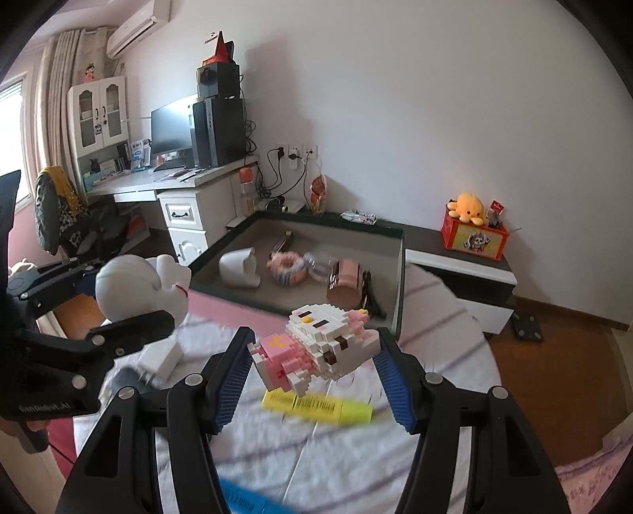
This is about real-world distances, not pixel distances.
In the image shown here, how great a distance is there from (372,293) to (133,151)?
2347mm

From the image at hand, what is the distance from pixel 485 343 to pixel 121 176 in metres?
2.39

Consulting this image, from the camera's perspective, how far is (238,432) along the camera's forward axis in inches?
7.23

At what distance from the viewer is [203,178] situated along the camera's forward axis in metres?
0.96

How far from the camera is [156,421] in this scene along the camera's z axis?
0.06 metres

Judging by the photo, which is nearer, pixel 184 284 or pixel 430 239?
pixel 184 284

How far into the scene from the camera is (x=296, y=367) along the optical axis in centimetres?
9.0

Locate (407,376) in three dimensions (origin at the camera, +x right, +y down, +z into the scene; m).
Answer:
(0.033, 0.036, 0.074)

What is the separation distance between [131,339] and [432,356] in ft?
0.93

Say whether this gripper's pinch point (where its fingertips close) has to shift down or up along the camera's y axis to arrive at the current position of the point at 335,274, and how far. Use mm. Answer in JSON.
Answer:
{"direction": "up", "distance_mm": 32}

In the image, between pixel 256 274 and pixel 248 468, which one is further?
pixel 256 274

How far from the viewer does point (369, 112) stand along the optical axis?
1.00 m

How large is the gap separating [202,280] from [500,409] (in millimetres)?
358

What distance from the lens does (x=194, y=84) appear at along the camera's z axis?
1147 mm

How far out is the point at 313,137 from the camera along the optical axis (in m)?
1.17

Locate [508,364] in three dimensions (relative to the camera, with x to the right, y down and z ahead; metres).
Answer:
(1.027, 0.486, 0.895)

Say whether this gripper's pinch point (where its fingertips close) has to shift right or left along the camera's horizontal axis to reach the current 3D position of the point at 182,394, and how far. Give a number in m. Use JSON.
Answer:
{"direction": "left", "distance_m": 0.042}

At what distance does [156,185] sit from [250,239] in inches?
37.86

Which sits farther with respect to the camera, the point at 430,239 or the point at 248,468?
the point at 430,239

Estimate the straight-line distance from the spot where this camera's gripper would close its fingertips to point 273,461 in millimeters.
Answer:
136

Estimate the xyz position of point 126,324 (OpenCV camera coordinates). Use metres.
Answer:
(-0.095, 0.027, 0.097)

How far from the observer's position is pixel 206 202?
1.02 m

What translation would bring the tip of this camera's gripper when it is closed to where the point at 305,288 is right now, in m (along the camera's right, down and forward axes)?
(-0.010, -0.013, 0.218)

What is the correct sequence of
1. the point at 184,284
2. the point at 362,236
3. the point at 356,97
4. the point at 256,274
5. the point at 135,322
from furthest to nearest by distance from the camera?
the point at 356,97, the point at 362,236, the point at 256,274, the point at 184,284, the point at 135,322

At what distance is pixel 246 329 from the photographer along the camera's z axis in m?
0.11

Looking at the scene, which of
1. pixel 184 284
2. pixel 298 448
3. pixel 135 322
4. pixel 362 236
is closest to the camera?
pixel 135 322
